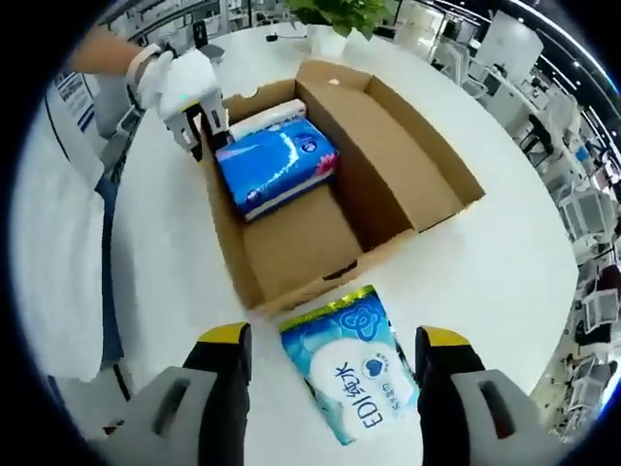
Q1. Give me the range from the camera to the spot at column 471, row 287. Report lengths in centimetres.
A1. It's roughly 22.8 centimetres from the lens.

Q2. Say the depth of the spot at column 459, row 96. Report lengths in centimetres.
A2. About 43.2 centimetres from the camera.

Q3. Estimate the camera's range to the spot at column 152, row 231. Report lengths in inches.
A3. 8.8 inches from the camera.

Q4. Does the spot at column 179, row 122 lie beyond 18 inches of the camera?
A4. no

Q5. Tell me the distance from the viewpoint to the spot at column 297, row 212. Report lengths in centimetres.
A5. Approximately 24.5 centimetres.

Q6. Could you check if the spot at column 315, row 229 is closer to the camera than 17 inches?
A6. yes

